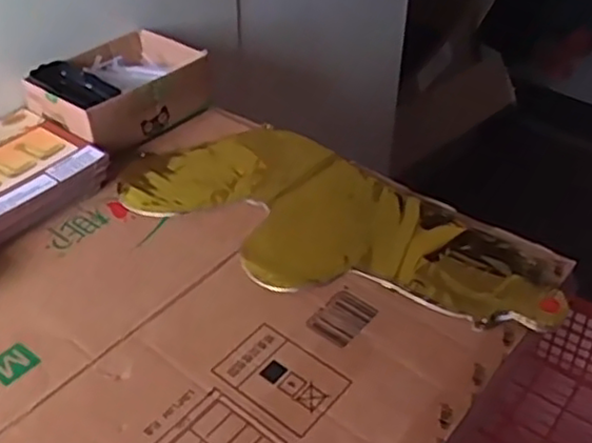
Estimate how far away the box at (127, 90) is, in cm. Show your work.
Endpoints: (35, 112), (206, 51)
Real span: about 21.6 cm
Span in pixels = sqrt((206 - 35)^2 + (112 - 51)^2) = 182 px
Focal length: about 700 px
Depth = focal length * real span / span in pixels = 700 * 21.6 / 182 = 83.1 cm
